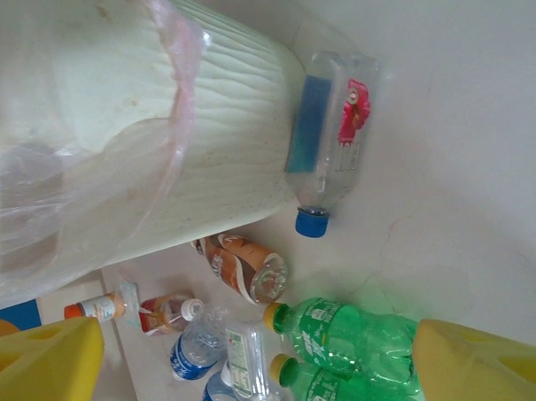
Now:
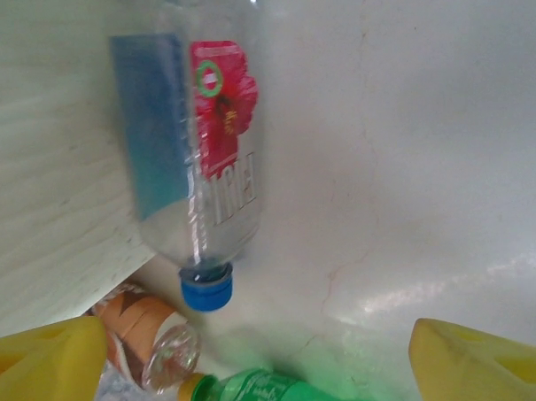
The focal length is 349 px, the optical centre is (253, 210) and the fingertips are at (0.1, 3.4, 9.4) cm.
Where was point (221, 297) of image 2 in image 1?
[319, 229]
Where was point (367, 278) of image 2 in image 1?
[414, 228]
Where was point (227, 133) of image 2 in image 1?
[352, 125]
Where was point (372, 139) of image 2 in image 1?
[428, 142]
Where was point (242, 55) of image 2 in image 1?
[367, 91]
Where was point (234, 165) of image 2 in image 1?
[350, 144]
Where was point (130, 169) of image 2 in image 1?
[293, 140]
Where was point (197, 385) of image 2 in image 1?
[277, 308]
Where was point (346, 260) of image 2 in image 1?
[403, 216]
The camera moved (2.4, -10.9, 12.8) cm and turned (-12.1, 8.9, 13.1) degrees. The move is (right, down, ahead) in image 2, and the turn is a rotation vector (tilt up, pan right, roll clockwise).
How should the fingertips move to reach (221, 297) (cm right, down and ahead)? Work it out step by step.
Same point in image 1: (319, 229)
Lens distortion: small
Corrected for the turn = (319, 229) rotated by (12.1, -8.9, -13.1) degrees = (259, 146)
Disparity in y = 146 − 297 = -151 px
Pixels from centre = 146 − 210 = -64 px
Depth = (focal length × move down − pixels from centre × move ahead) ÷ disparity = (349 × (-10.9) − (-64) × 12.8) ÷ (-151) = (-3804.1 − (-819.2)) ÷ (-151) = -2984.9 ÷ (-151) = 19.8 cm
Right of the camera = (x − centre x) × depth ÷ focal length = (221 − 253) × 19.8 ÷ 349 = -1.8 cm
Down from the camera = (y − centre y) × depth ÷ focal length = (297 − 210) × 19.8 ÷ 349 = 4.9 cm
From the fingertips = (right, down, depth) − fingertips = (-1.8, 4.9, 19.8) − (0.1, 3.4, 9.4) = (-1.9, 1.5, 10.4) cm
Would closing now pinch that exact spot? no
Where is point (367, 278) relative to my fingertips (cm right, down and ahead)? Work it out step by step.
Same point in image 1: (414, 228)
Lens distortion: small
Corrected for the turn = (414, 228) rotated by (12.1, -8.9, -13.1) degrees = (347, 125)
Disparity in y = 125 − 278 = -153 px
Pixels from centre = 125 − 210 = -85 px
Depth = (focal length × move down − pixels from centre × move ahead) ÷ disparity = (349 × (-10.9) − (-85) × 12.8) ÷ (-153) = (-3804.1 − (-1088)) ÷ (-153) = -2716.1 ÷ (-153) = 17.8 cm
Right of the camera = (x − centre x) × depth ÷ focal length = (367 − 253) × 17.8 ÷ 349 = 5.8 cm
Down from the camera = (y − centre y) × depth ÷ focal length = (278 − 210) × 17.8 ÷ 349 = 3.5 cm
From the fingertips = (right, down, depth) − fingertips = (5.8, 3.5, 17.8) − (0.1, 3.4, 9.4) = (5.7, 0.1, 8.4) cm
Would closing now pinch that exact spot? no
